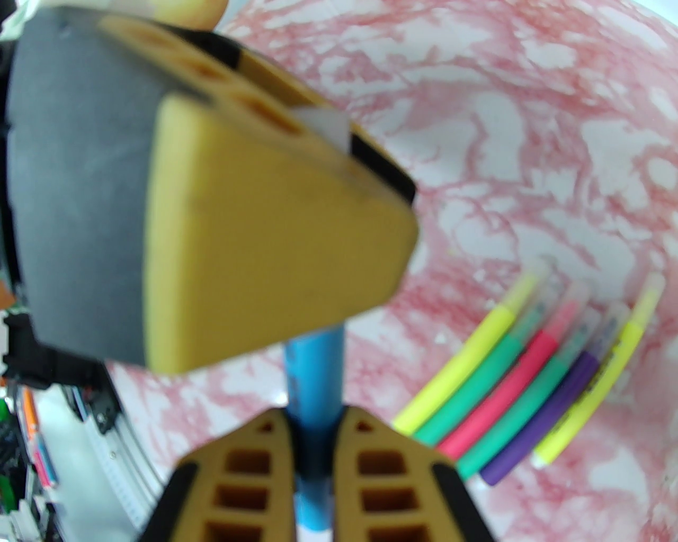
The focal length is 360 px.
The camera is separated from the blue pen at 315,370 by 74 mm.
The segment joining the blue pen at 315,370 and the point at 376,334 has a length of 154 mm.
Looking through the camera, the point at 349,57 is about 308 mm away.
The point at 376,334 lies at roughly 222 mm from the camera.
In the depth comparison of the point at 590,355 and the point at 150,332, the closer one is the point at 150,332.
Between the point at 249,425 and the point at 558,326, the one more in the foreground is the point at 249,425.
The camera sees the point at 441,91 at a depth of 246 mm.
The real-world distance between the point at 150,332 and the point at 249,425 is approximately 50 mm.
